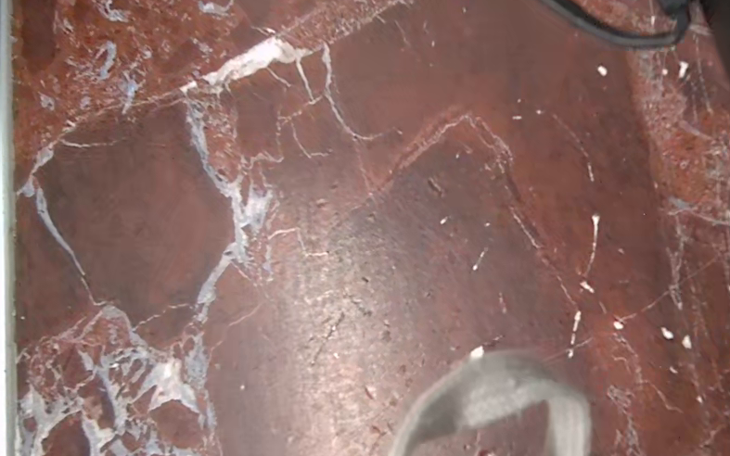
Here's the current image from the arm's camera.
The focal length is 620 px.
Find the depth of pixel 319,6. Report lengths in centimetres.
About 25.8 centimetres
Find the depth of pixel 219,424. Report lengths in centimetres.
About 22.7 centimetres
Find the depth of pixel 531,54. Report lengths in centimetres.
About 21.6 centimetres
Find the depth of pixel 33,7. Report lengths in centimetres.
About 32.0 centimetres
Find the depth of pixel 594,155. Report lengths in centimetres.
About 19.8 centimetres
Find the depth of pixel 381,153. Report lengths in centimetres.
About 23.0 centimetres
